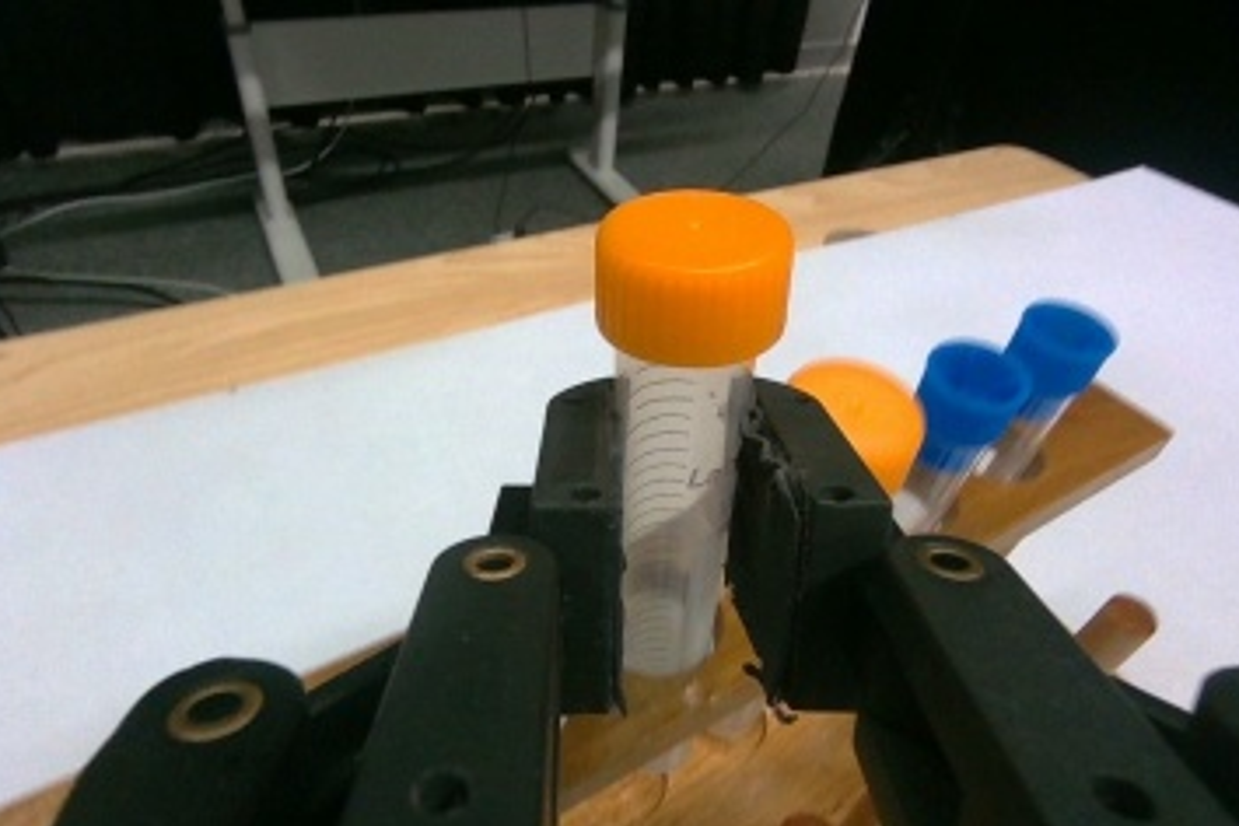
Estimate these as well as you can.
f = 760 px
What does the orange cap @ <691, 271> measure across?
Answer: 0.7in
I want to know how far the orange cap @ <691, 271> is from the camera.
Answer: 2.6in
